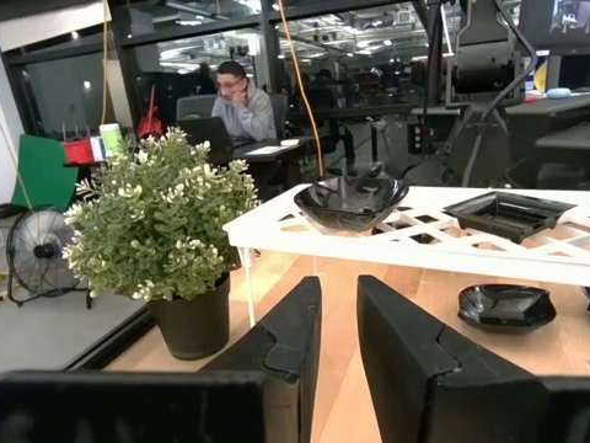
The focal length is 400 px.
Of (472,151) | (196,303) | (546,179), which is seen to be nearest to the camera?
(196,303)

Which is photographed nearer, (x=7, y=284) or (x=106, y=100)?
(x=7, y=284)

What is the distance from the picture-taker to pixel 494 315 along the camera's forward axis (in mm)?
375

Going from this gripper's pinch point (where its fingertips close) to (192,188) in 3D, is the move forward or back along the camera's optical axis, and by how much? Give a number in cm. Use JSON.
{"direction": "forward", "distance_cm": 20.8}

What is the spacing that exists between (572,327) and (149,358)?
0.425 metres

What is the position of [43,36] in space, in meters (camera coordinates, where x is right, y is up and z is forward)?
(-2.511, 1.850, 4.012)

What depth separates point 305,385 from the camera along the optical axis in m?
0.061

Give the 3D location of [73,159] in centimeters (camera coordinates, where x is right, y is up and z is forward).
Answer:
(-141.3, 39.6, 255.7)

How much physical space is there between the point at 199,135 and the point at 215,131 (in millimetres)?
129

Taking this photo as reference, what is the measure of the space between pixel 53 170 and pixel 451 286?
3802 mm

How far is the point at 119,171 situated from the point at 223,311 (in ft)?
0.525

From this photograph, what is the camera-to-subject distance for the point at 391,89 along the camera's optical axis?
3.429 meters

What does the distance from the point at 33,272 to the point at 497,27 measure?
9.207 ft

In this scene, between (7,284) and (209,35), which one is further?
(209,35)

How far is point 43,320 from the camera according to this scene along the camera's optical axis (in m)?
2.372

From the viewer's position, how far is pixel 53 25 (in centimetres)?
396.2

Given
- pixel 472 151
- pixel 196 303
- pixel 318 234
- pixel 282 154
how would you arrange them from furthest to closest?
pixel 282 154, pixel 472 151, pixel 196 303, pixel 318 234

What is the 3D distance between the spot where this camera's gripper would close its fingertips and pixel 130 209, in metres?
0.242

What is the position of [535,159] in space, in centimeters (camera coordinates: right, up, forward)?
(70.9, 18.3, 115.1)

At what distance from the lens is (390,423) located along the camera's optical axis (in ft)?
0.248

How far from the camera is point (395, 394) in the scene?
0.073 meters

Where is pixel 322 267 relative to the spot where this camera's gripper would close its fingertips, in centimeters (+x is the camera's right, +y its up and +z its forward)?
(2.8, -4.6, 46.2)

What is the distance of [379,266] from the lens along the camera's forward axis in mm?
560

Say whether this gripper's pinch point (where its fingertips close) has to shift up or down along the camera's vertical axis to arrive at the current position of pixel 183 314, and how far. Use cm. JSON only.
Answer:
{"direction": "down", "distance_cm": 6.5}

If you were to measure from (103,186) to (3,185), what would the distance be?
4666mm

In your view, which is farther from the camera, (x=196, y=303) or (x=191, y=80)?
(x=191, y=80)

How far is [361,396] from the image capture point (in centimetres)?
32.2
